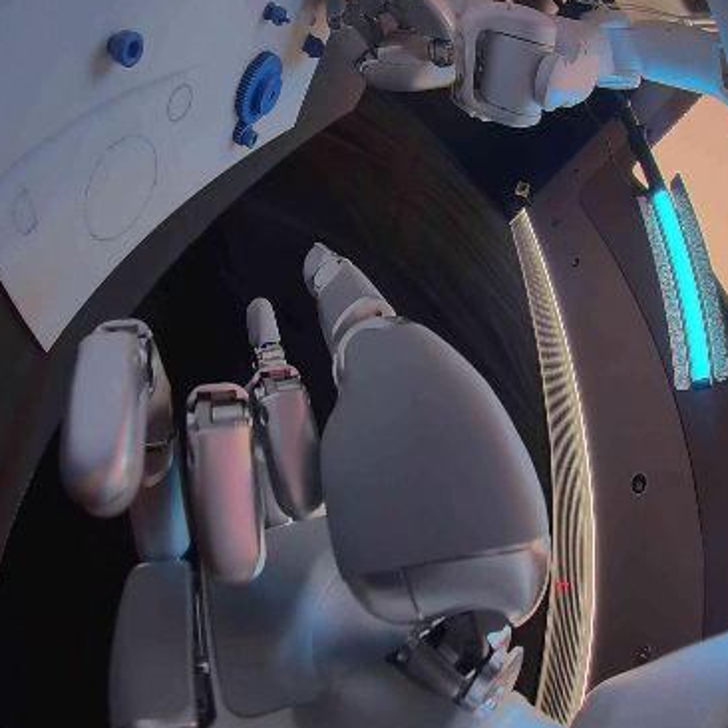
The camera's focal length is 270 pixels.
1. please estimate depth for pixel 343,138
roughly 46.5 inches
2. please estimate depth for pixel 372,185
roughly 45.3 inches
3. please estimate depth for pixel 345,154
roughly 44.4 inches
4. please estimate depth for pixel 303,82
roughly 10.8 inches
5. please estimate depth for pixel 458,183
roughly 76.9 inches
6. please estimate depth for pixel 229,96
roughly 6.6 inches
